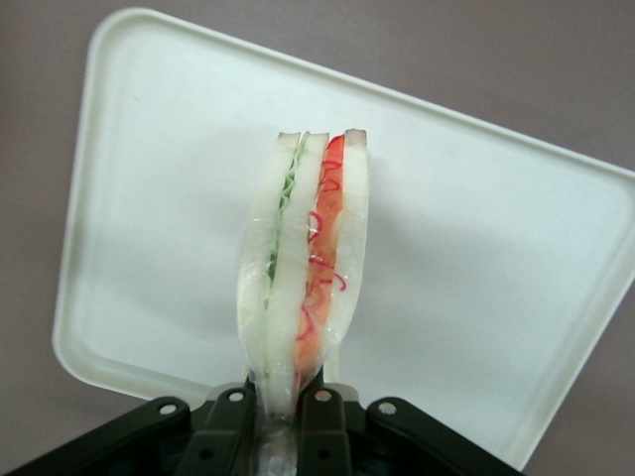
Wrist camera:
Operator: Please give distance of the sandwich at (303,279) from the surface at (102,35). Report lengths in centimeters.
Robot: Approximately 21.4 centimeters.
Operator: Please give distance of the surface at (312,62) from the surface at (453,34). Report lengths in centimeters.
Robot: Approximately 8.8 centimeters.
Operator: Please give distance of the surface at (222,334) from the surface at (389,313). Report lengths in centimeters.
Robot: Approximately 12.6 centimeters.
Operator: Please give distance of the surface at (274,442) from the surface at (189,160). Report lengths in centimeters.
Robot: Approximately 19.5 centimeters.
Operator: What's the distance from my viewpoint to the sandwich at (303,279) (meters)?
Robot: The sandwich at (303,279) sits about 0.139 meters away.
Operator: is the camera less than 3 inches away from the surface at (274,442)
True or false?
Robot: false
